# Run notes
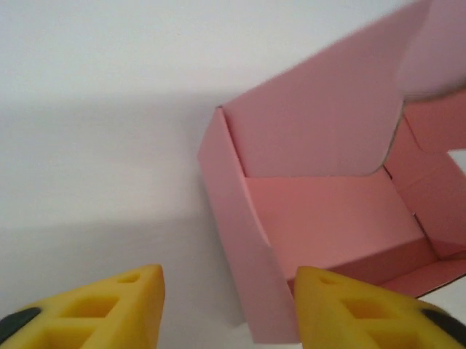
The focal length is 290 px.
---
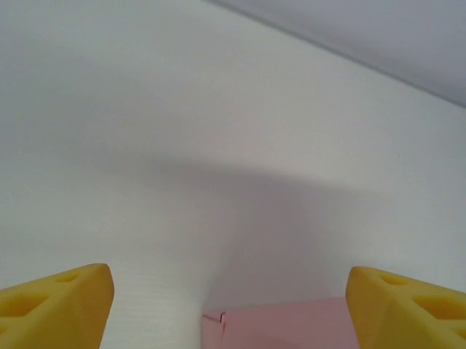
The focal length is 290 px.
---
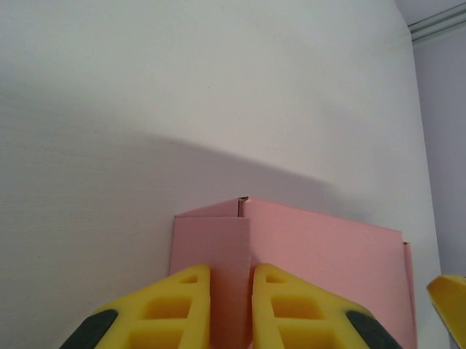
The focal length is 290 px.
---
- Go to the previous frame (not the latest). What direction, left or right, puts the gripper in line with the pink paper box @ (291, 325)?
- Right
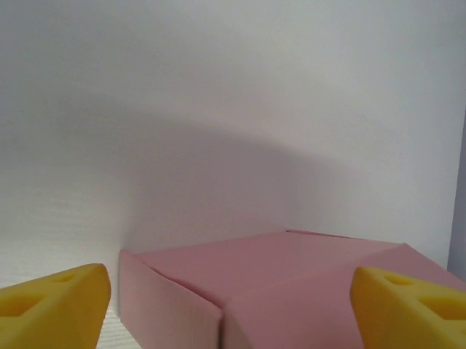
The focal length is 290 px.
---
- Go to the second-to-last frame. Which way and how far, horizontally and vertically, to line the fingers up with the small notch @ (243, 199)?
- Right by 0.1in and up by 1.0in
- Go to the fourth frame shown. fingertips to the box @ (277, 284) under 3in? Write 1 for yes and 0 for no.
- 1
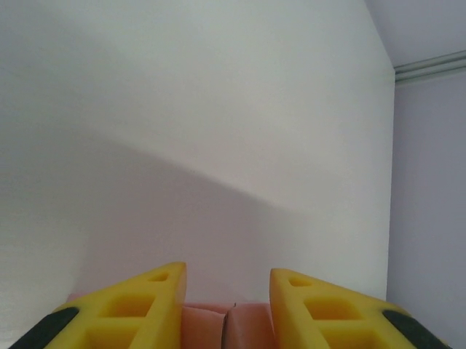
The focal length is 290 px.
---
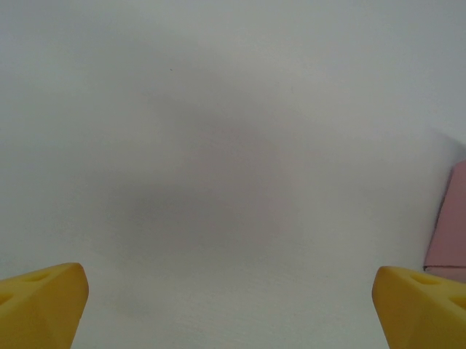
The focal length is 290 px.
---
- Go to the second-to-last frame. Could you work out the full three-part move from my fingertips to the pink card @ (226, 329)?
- Left by 0.1in, down by 0.1in and back by 0.6in
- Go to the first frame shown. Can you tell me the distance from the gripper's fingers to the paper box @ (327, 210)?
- 4.6in
